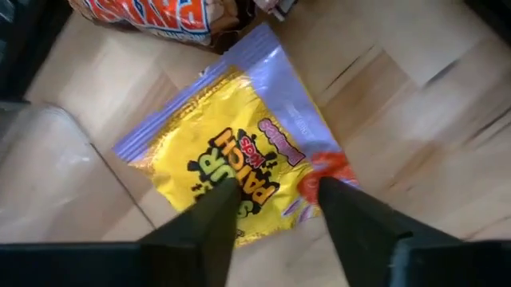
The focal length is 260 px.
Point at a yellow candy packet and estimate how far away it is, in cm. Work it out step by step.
Position in the image: (240, 128)
Opposite edges: (189, 87), (301, 220)
Apparent size = √((301 − 189)² + (220 − 87)²) = 174 px
Actual size ≈ 6.9 cm
Distance from the camera = focal length × actual size / apparent size = 260 × 6.9 / 174 = 10.3 cm
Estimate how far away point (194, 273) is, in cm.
5.4
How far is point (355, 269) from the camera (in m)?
0.08
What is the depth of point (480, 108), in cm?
8.1
